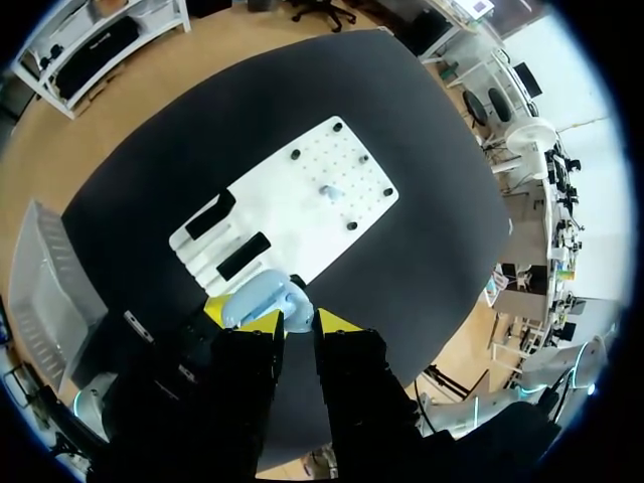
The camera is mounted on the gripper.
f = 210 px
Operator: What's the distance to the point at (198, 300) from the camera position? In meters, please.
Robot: Looks like 0.239 meters.
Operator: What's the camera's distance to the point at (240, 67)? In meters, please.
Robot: Somewhere near 0.260 meters.
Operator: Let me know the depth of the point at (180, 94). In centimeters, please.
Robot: I'd say 24.1 centimeters.
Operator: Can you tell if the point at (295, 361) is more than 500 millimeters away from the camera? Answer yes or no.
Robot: no
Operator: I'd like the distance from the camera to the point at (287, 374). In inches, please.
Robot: Depth: 10.3 inches.
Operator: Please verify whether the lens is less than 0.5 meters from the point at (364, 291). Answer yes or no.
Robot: yes
